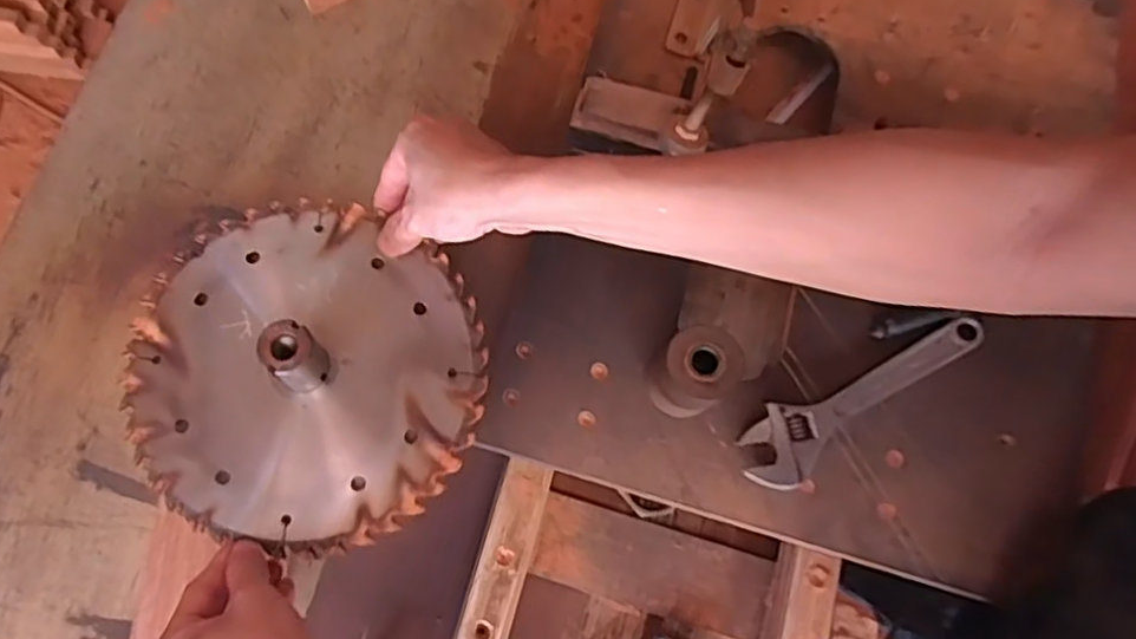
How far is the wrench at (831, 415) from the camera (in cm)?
51.3
